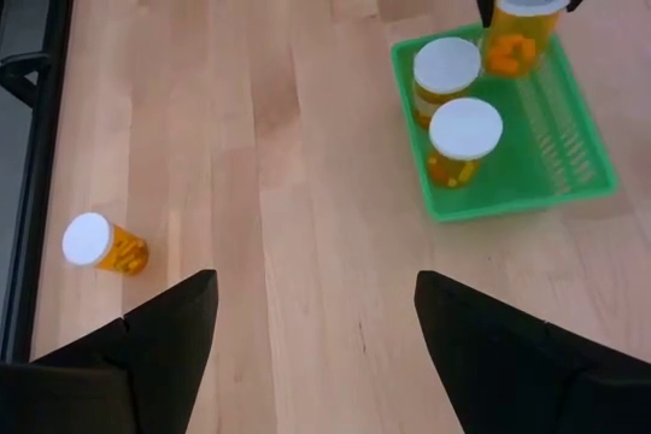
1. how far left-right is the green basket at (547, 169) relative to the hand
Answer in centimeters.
20.6 cm to the right
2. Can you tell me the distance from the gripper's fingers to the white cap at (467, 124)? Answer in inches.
8.7 in
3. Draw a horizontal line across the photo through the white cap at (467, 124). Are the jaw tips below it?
yes
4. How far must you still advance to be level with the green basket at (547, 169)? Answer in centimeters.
20.0 cm
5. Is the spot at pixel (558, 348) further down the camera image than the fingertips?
yes
